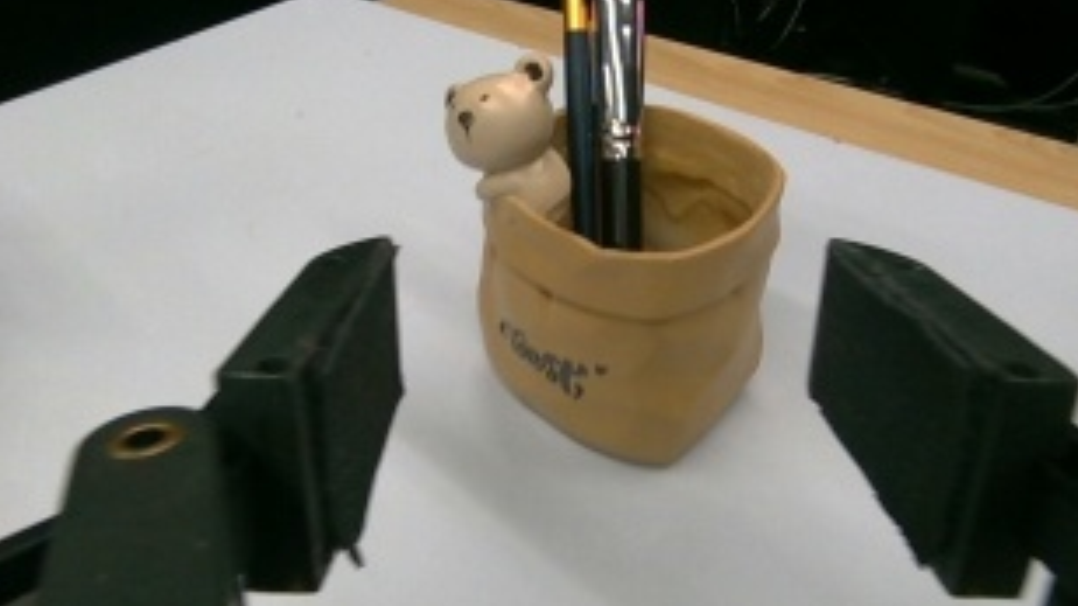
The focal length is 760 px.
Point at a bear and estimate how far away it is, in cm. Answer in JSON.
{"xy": [498, 106], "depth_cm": 18.0}
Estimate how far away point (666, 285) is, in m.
0.172
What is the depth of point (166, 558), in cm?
5.4
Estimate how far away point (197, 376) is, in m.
0.256
